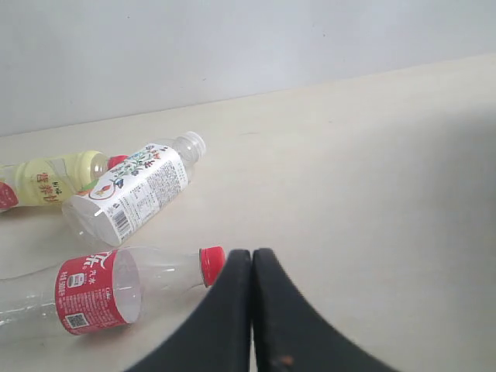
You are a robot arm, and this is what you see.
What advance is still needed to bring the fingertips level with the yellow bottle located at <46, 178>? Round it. 12 in
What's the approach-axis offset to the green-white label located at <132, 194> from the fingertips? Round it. 10 in
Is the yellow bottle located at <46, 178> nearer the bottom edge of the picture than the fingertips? no
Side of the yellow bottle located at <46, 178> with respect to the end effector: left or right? left
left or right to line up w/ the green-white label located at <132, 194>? left
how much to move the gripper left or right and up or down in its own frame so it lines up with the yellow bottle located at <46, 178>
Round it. left by 9 in, then down by 4 in
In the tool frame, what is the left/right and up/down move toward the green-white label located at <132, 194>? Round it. left by 4 in, then down by 3 in
